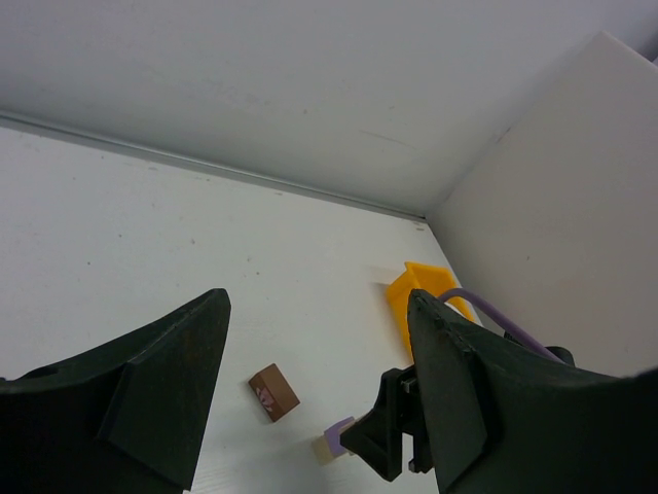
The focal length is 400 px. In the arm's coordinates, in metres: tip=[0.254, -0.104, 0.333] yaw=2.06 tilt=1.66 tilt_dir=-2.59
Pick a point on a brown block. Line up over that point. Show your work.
Brown block: pixel (270, 386)
Spot straight below the gripper: below the image
Gap right in the image: about 0.110 m
Gap up in the image: about 0.125 m
Image right, in the arm's axes = (cos(yaw), sin(yaw)) = (cos(2.06), sin(2.06)) = (-0.470, 0.883)
Image up, in the arm's axes = (-sin(yaw), cos(yaw)) = (-0.883, -0.470)
Move = gap right * image right + gap up * image up = 0.110 * (-0.470, 0.883) + 0.125 * (-0.883, -0.470) = (-0.162, 0.038) m
Goal = tip + move = (0.254, -0.104) + (-0.162, 0.038) = (0.092, -0.066) m
Length of the move = sqrt((-0.162)^2 + 0.038^2) = 0.166 m
Lined up before the move (within 0.02 m)? 0.166 >= 0.02, so no
